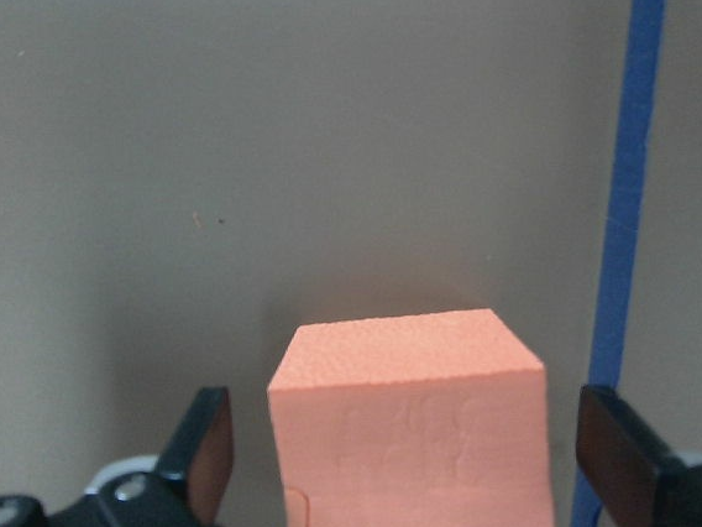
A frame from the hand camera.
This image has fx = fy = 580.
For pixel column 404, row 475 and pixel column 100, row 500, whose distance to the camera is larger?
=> pixel column 404, row 475
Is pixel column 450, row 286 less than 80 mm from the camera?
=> No.
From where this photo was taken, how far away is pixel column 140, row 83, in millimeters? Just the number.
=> 175
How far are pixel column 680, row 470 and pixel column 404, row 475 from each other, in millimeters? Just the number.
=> 53
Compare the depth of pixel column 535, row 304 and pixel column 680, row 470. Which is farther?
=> pixel column 535, row 304
